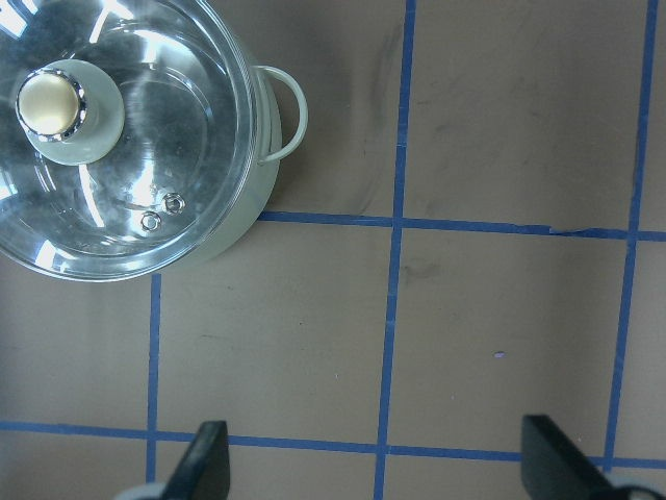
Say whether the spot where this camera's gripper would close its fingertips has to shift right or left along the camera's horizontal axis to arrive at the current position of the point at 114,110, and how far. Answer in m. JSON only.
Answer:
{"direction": "left", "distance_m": 0.160}

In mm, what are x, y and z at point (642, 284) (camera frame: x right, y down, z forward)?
(307, 38, 485)

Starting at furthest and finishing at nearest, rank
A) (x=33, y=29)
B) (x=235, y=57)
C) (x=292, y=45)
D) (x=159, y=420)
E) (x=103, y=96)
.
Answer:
1. (x=159, y=420)
2. (x=292, y=45)
3. (x=33, y=29)
4. (x=235, y=57)
5. (x=103, y=96)

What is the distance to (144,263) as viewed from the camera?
35.2 centimetres

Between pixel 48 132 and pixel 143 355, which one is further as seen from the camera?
pixel 143 355

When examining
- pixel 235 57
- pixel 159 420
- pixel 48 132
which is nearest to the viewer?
pixel 48 132

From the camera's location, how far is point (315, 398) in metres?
0.50

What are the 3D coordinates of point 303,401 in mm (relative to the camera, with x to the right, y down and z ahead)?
(-38, 161, 502)

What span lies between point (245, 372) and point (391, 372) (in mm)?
152

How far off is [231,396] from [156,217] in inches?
8.94

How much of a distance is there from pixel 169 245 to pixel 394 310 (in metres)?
0.24

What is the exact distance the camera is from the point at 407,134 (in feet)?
1.57

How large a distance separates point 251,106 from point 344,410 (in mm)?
319

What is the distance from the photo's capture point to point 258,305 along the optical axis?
49.5 centimetres

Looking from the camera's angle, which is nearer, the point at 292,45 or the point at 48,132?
the point at 48,132

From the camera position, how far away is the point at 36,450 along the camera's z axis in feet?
1.68

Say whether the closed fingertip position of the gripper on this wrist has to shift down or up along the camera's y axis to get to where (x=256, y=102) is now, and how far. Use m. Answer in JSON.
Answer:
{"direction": "up", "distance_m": 0.166}

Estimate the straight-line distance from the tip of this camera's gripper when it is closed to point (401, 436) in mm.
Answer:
374

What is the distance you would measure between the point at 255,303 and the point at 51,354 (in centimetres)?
22.3

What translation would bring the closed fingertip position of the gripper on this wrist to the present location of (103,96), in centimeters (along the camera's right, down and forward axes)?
(-16.4, -15.8, 15.3)

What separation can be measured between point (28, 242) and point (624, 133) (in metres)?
0.54

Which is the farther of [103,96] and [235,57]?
[235,57]

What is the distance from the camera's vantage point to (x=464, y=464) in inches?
19.81

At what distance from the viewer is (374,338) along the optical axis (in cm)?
49.5

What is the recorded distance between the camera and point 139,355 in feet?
1.65

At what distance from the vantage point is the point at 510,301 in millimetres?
489

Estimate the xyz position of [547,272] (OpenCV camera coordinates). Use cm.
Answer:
(21.1, 2.6, 48.6)
